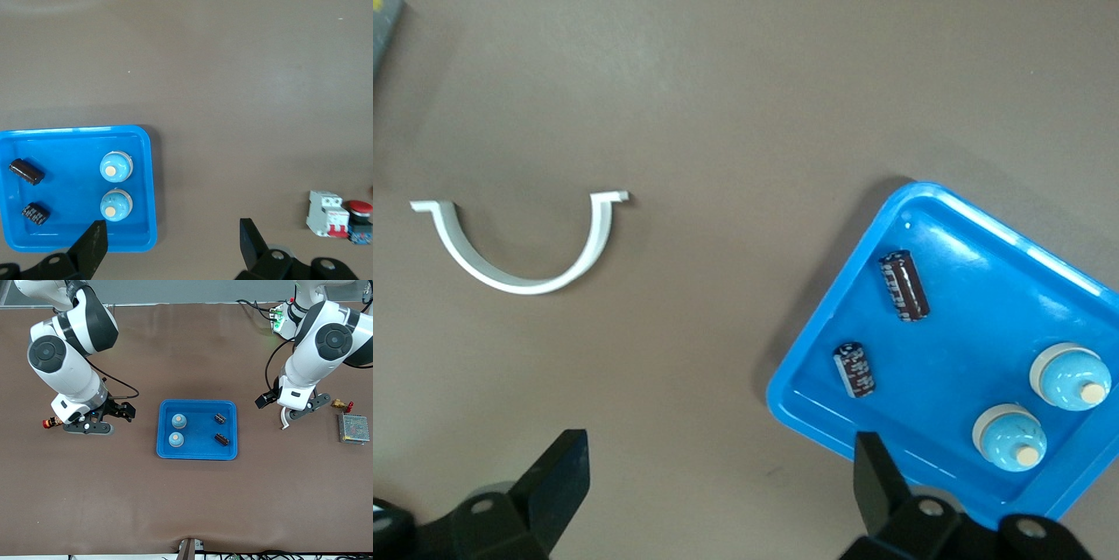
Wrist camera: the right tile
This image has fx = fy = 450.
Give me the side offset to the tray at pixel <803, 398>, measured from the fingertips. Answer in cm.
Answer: 6.5 centimetres right
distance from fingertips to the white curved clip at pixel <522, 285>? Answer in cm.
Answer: 34.7 centimetres
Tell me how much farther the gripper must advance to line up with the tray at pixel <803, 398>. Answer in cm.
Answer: 29.1 centimetres
